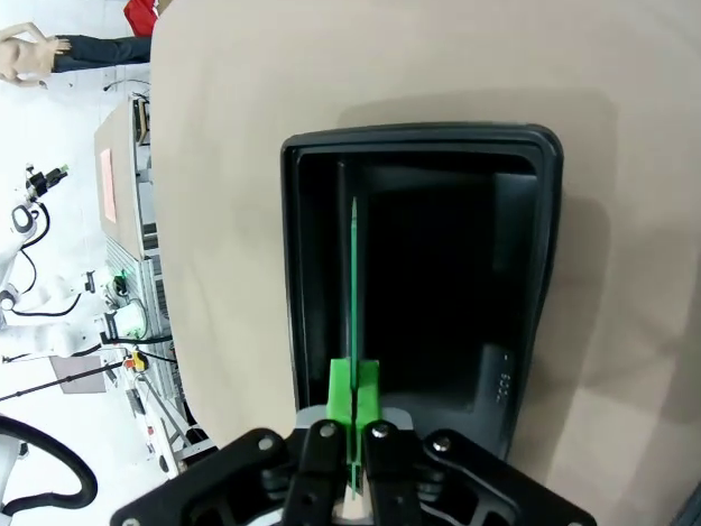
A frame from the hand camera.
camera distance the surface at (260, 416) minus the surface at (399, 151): 21.3 centimetres
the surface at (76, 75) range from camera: 222.5 centimetres
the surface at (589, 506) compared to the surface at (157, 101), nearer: the surface at (589, 506)
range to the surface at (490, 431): 16.4 centimetres
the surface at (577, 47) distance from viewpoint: 11.0 centimetres
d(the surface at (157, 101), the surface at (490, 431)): 50.2 centimetres
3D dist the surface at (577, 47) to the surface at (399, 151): 7.8 centimetres
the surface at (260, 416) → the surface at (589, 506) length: 30.2 centimetres
